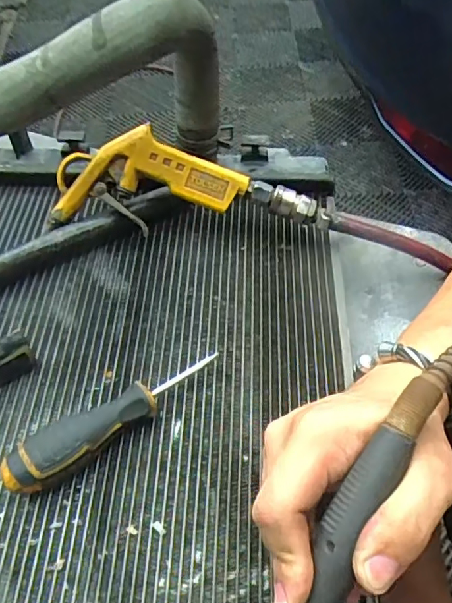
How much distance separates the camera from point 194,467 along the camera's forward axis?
320 millimetres

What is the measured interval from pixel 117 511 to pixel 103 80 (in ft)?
0.890

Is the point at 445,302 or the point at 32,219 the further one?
the point at 32,219

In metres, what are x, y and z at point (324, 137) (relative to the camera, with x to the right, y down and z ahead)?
(0.282, -0.469, 1.522)

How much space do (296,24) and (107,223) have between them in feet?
5.679

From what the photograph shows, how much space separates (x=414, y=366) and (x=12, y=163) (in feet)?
1.272

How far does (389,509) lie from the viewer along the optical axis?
8.79 inches

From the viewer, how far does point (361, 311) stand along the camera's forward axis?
431 mm

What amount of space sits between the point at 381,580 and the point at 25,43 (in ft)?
7.202

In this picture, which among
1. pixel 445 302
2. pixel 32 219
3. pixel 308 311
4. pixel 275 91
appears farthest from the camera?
pixel 275 91

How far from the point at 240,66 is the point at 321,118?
0.359 m

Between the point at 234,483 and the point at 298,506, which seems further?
the point at 234,483

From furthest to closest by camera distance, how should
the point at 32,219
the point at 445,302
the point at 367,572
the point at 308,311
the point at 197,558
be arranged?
the point at 32,219, the point at 308,311, the point at 445,302, the point at 197,558, the point at 367,572

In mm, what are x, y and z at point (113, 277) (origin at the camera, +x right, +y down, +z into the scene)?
(-89, -19, 412)

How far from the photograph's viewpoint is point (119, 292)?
404 mm

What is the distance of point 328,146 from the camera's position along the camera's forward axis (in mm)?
1492

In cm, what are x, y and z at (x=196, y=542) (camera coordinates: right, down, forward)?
(-1.7, 13.9, 29.4)

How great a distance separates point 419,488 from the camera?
228 mm

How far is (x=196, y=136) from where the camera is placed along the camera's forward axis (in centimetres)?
44.6

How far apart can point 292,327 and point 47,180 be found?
262 mm

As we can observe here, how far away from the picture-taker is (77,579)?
283mm

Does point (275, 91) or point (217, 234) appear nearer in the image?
point (217, 234)

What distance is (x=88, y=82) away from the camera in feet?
1.117
